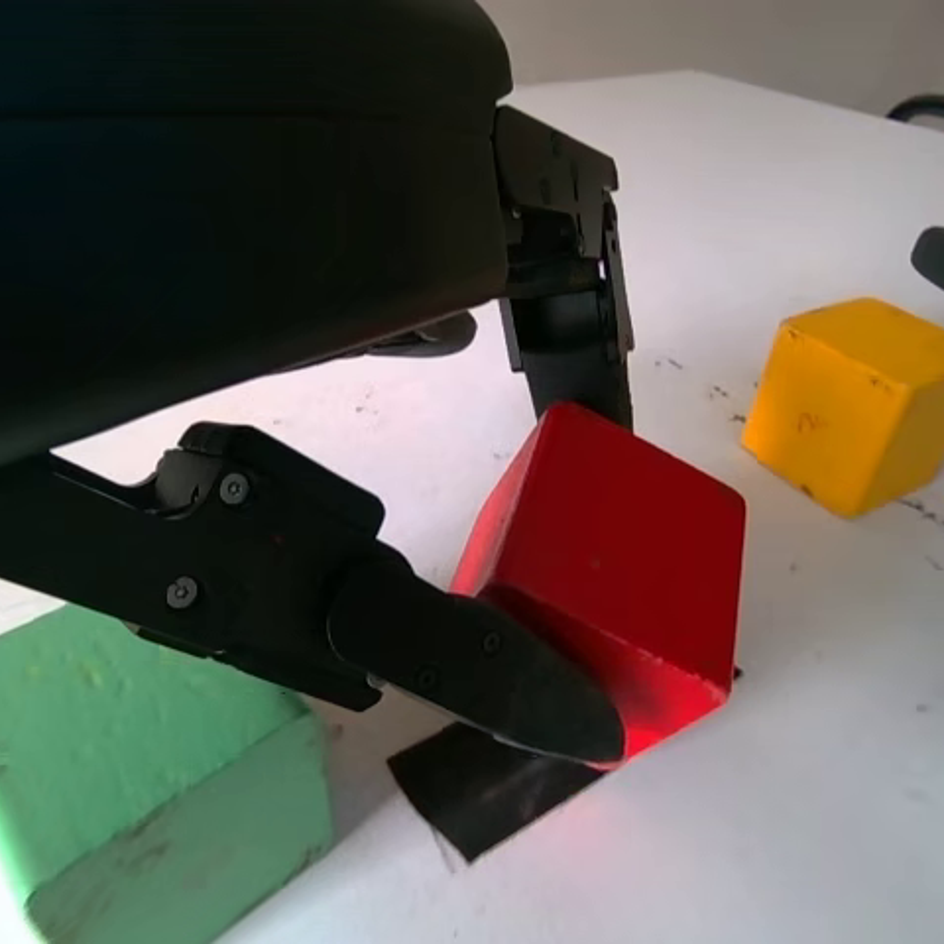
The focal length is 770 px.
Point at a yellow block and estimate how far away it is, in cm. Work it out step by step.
Pixel: (868, 388)
Edge pixels: (811, 496), (903, 311)
Apparent span = sqrt((903 - 811)^2 + (496 - 311)^2) = 207 px
Actual span: about 6.1 cm
Depth = focal length * actual span / apparent span = 770 * 6.1 / 207 = 22.7 cm
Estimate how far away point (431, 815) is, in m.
0.153
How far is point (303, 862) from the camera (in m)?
0.143
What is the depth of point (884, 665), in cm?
18.8
